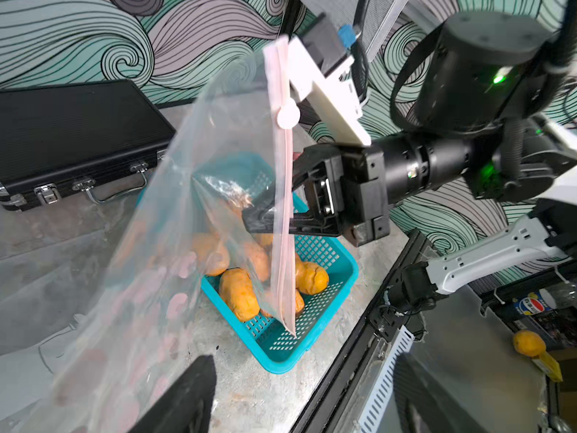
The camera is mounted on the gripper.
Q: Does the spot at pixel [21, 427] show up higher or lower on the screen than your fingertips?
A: lower
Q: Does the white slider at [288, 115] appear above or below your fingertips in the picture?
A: above
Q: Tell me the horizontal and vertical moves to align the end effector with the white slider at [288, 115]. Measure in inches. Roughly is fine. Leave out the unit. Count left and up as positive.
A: [0, 3]
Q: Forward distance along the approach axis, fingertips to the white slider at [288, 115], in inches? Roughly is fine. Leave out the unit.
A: 4
